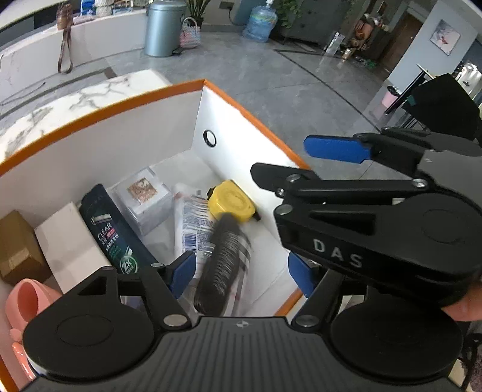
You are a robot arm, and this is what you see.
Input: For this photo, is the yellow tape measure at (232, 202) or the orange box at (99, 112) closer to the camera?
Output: The orange box
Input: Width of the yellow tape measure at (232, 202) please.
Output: About 4.9 cm
